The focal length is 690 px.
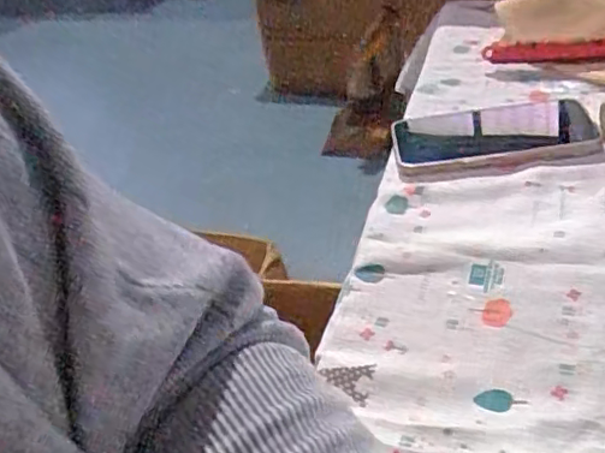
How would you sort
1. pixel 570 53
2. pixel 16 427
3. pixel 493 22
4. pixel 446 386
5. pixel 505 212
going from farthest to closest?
pixel 493 22 > pixel 570 53 > pixel 505 212 > pixel 446 386 > pixel 16 427

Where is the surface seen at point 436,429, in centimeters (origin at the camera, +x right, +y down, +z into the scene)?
(6.5, 9.9, 33.0)

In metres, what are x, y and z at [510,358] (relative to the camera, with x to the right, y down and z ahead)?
(0.112, 0.071, 0.360)

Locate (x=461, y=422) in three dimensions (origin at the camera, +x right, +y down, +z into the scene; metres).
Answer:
(0.078, 0.096, 0.331)

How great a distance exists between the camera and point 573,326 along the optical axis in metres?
0.374

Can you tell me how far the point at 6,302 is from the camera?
0.218m

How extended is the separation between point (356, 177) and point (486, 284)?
1.648m

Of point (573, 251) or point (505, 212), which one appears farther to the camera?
point (505, 212)

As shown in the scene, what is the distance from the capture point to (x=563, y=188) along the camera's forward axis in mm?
480

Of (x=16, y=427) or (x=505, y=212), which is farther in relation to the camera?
(x=505, y=212)

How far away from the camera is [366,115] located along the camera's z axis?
85.46 inches

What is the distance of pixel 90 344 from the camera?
0.245m

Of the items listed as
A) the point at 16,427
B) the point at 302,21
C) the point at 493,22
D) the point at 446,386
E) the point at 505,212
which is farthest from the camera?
the point at 302,21

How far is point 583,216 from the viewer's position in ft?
1.473

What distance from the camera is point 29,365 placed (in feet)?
0.743

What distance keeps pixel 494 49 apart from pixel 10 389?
55.8 cm

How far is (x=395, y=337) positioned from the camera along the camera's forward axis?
38.7cm

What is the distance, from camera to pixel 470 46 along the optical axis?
2.306ft

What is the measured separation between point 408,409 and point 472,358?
48 mm

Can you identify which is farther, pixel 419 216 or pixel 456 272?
pixel 419 216

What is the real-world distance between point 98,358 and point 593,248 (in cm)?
31.0

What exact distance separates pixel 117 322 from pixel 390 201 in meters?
0.280
